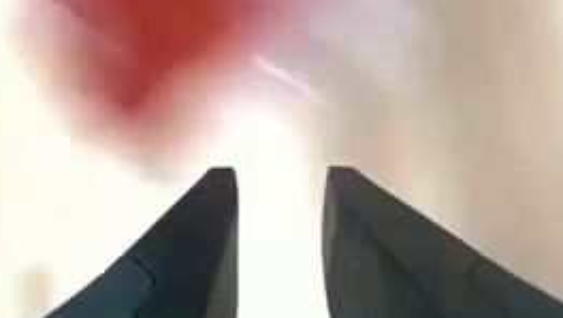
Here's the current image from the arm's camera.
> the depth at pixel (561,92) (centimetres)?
16.5 centimetres.
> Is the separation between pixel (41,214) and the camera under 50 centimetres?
Yes.
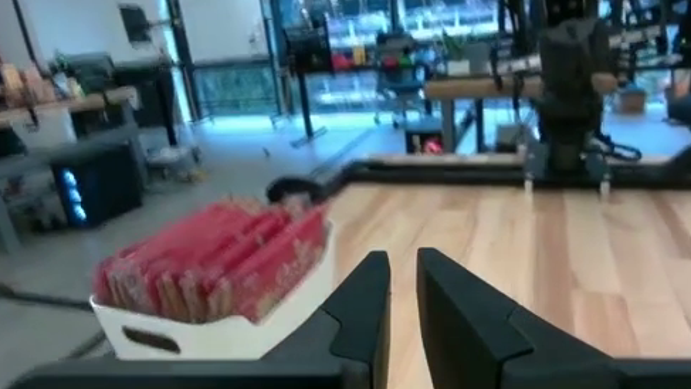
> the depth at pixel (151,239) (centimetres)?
40.6 centimetres.
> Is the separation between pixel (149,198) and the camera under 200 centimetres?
No.
